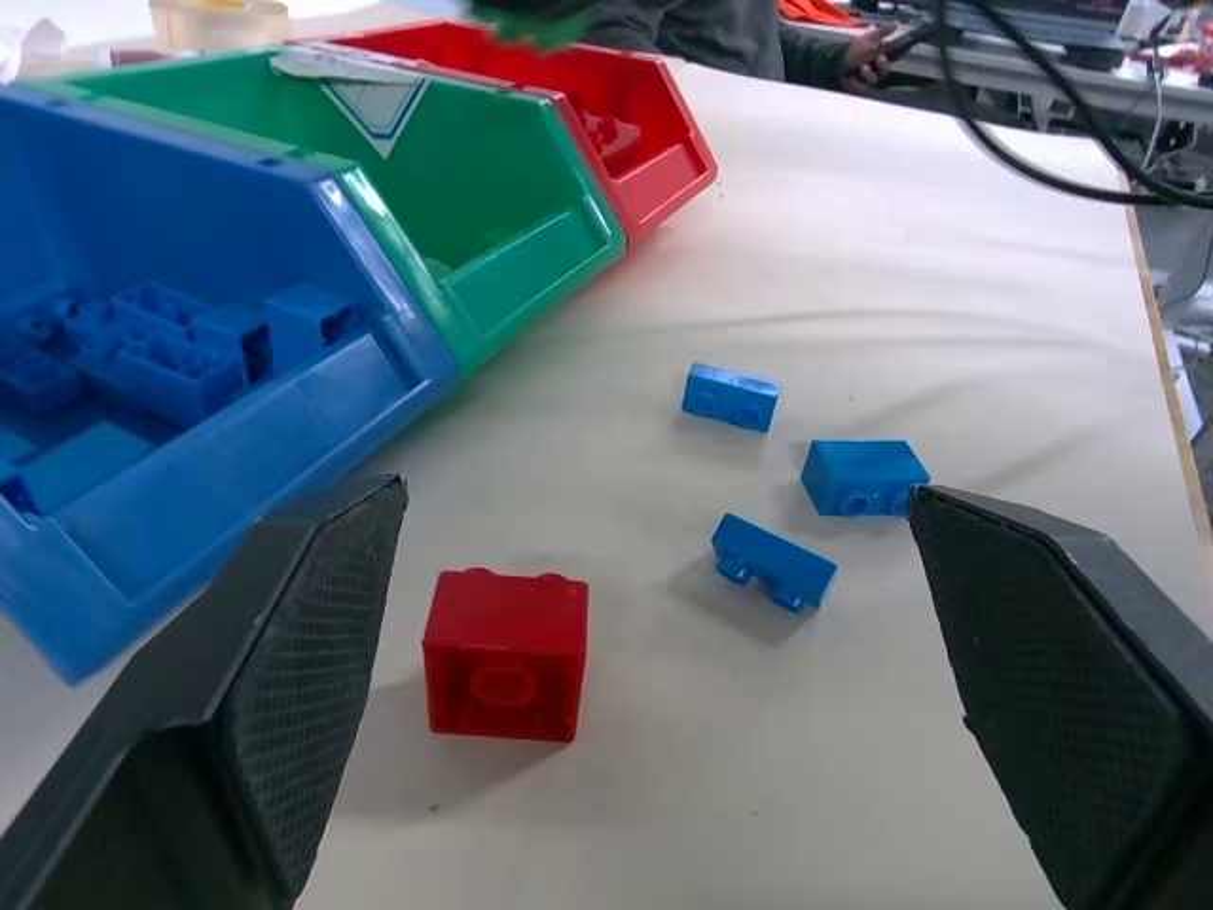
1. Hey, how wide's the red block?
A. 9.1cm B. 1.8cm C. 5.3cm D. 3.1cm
D
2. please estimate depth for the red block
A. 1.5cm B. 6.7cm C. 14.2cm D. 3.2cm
C
